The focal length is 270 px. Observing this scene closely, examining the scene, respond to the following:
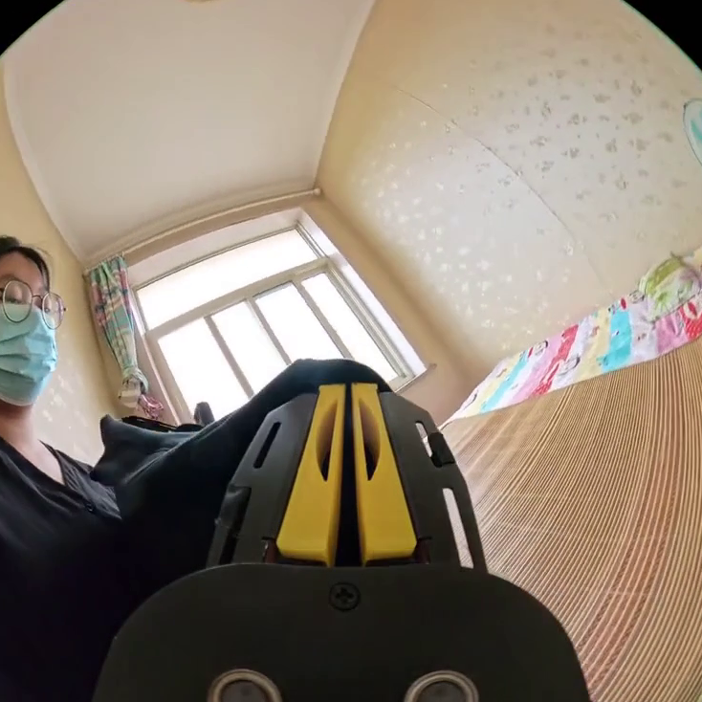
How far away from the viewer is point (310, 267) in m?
3.278

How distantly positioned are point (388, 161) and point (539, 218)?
1.525 metres

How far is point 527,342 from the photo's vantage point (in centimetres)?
201.8

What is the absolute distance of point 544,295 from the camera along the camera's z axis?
1.756 metres

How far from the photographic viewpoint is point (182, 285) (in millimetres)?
2745

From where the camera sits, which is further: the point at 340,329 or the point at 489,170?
the point at 340,329

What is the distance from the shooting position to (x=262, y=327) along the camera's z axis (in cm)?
280.8

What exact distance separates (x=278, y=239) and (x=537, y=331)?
10.442ft

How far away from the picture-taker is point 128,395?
6.024ft

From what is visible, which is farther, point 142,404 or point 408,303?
point 408,303

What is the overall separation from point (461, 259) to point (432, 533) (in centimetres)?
254.7

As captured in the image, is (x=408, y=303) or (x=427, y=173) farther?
(x=408, y=303)

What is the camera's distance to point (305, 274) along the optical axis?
3.259 metres

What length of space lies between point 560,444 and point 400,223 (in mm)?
2495

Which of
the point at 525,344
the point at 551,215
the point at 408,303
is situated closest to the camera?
the point at 551,215

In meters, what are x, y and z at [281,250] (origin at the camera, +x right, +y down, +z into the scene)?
(-0.889, -1.329, 3.352)

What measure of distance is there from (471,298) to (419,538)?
101.42 inches

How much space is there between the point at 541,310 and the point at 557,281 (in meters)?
0.270

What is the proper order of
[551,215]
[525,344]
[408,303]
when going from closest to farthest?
[551,215], [525,344], [408,303]

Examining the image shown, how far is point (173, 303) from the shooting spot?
2.614 m

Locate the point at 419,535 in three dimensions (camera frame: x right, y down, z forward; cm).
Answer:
(1.8, 4.6, 5.6)

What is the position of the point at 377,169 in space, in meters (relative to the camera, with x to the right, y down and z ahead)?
(0.275, -1.887, 2.483)

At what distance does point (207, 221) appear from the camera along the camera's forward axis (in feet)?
8.913
